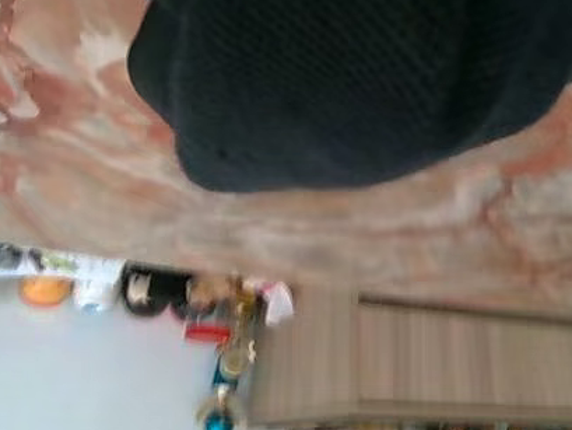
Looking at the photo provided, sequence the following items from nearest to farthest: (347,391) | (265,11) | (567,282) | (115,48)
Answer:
1. (265,11)
2. (115,48)
3. (567,282)
4. (347,391)

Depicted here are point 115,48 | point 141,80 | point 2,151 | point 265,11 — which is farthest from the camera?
point 2,151

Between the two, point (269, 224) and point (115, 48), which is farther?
point (269, 224)

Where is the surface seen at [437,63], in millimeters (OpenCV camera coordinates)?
(21, -21, 76)

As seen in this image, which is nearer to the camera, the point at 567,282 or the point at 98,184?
the point at 98,184

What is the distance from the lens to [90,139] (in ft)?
1.317

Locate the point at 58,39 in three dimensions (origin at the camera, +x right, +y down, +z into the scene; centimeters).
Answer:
(-12.0, -9.3, 30.4)

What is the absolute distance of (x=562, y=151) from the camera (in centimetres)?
39.1

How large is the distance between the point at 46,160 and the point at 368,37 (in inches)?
16.07

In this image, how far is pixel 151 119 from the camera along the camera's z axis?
0.370 metres

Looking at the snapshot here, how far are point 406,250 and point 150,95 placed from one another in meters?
0.472

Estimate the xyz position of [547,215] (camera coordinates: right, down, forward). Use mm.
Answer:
(243, 1, 496)

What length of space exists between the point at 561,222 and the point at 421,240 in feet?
0.444

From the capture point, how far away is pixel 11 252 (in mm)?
1049

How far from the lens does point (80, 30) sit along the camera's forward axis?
11.63 inches

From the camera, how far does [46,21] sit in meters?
0.293

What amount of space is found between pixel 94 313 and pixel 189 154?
121.3cm

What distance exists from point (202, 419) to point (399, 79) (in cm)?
128.0

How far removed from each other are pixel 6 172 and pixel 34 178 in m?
0.020

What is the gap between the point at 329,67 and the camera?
0.079m

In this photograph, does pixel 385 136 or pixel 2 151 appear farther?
pixel 2 151

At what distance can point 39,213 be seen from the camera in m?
0.534

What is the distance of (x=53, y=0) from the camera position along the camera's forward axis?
27.8cm
